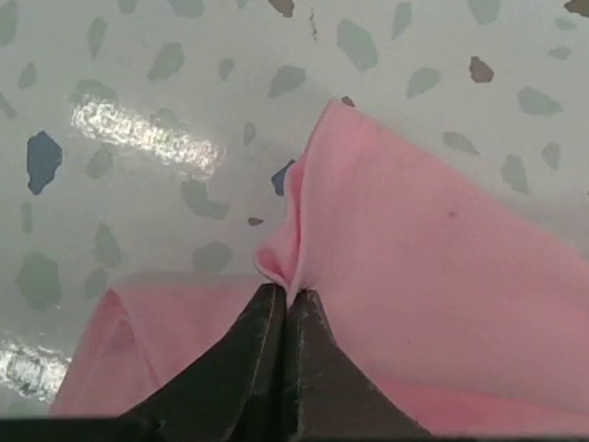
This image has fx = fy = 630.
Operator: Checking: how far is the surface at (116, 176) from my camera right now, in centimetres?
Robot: 22.3 centimetres
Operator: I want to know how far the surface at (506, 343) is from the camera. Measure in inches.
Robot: 8.5 inches
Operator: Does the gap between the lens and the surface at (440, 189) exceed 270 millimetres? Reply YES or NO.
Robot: NO
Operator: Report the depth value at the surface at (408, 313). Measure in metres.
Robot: 0.206 metres
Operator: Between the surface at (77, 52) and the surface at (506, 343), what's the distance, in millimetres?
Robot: 184 millimetres
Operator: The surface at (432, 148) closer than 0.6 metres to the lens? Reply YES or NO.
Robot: YES
